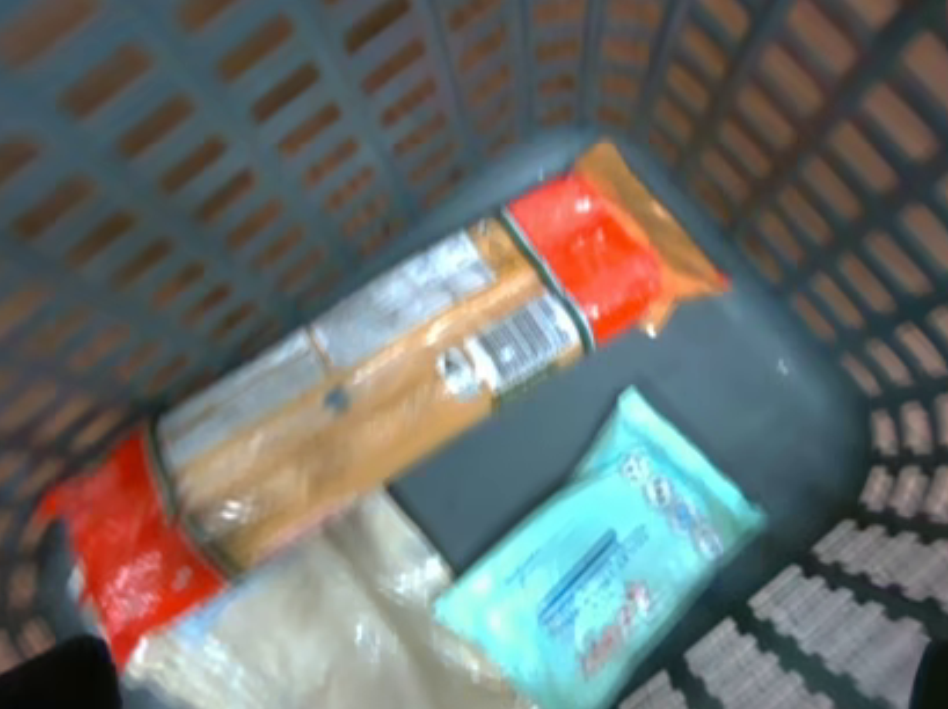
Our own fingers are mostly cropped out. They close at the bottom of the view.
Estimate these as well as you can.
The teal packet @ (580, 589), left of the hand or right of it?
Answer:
right
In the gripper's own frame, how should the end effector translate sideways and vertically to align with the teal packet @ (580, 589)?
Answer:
Move 3.4 centimetres right and 14.4 centimetres down.
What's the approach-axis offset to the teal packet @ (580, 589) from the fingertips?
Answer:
Around 19.5 centimetres forward.
